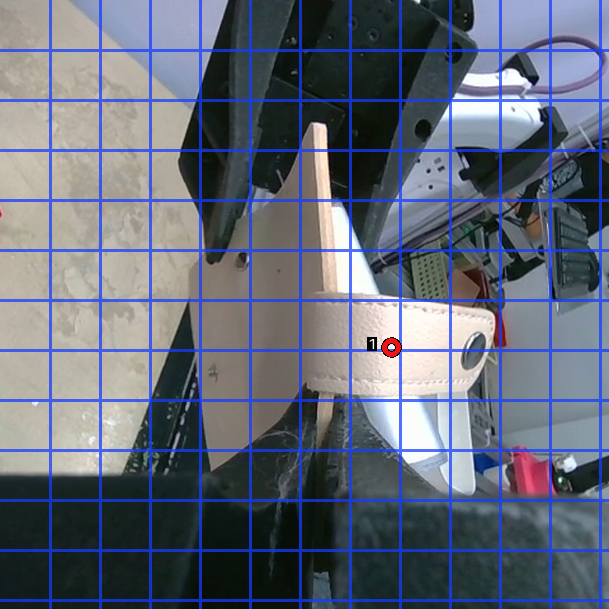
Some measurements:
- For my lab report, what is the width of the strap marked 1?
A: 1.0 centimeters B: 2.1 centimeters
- B: 2.1 centimeters
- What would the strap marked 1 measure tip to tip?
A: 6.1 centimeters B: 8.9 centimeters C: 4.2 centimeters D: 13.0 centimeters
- C: 4.2 centimeters
